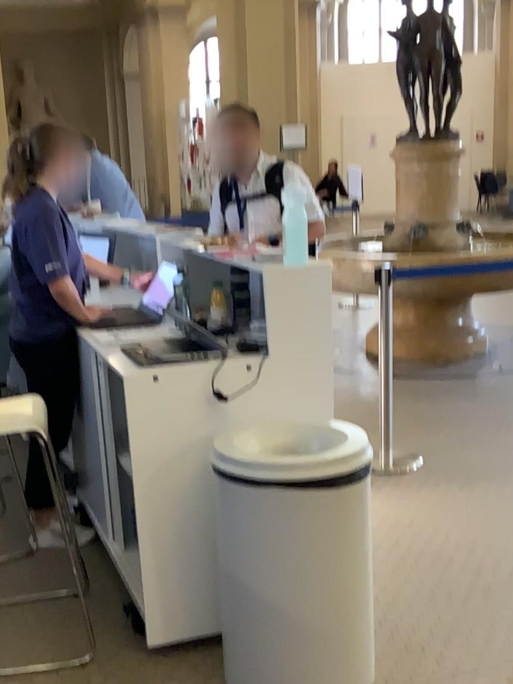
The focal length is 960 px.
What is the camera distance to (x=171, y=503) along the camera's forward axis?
292cm

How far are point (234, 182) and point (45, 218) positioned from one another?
1.01m

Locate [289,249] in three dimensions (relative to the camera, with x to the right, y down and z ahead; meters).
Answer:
(0.10, -0.29, 3.04)

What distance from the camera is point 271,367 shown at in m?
3.02

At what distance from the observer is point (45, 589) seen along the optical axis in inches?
136

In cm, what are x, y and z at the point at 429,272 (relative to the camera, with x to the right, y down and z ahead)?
(84, -34, 475)

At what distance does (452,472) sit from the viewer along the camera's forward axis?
4.48 meters

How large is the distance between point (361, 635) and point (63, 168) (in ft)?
6.62

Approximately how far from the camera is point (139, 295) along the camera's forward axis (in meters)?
3.65

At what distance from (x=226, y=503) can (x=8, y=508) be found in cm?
186

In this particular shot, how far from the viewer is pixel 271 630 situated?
8.52 feet

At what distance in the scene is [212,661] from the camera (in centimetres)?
290

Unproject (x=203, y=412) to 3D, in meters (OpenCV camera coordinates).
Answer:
(-0.16, 0.22, 2.94)

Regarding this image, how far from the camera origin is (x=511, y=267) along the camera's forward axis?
4.89 metres

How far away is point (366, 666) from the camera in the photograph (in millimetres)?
2699
